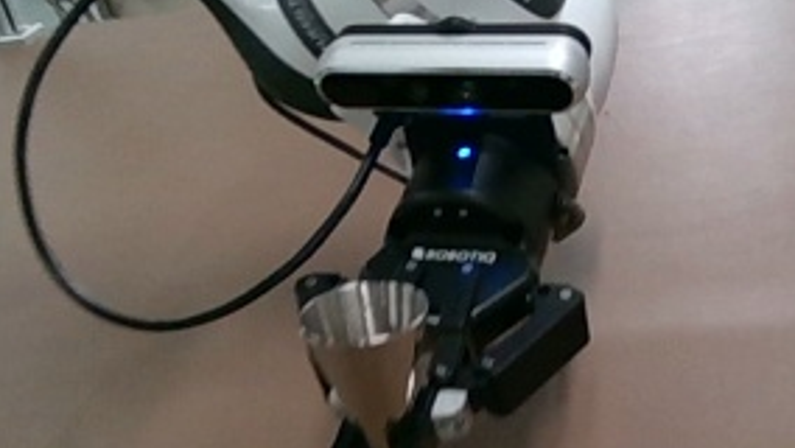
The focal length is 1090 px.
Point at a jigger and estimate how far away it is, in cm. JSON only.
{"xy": [362, 329], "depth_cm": 42.7}
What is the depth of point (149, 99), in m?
1.09
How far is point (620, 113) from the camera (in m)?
0.89
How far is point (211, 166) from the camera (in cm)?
91.9
